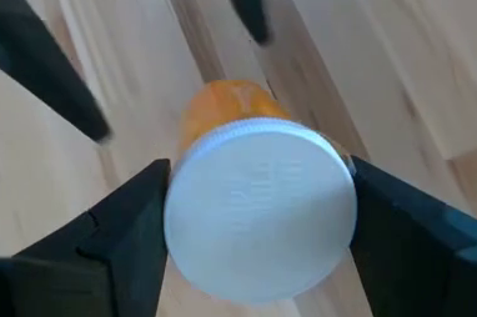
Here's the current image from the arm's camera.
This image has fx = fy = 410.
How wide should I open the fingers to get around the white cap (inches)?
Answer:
About 1.7 inches
